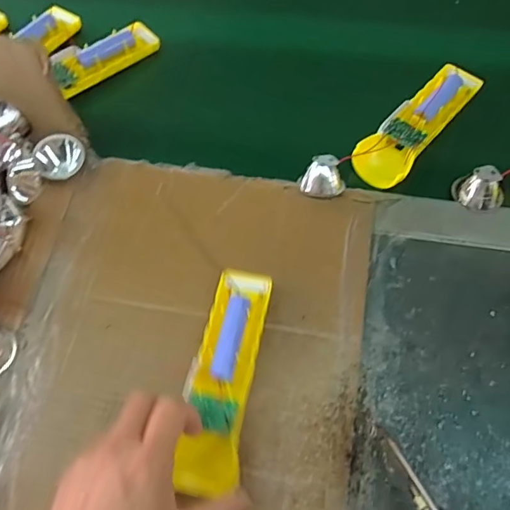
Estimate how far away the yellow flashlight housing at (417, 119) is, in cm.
45.1
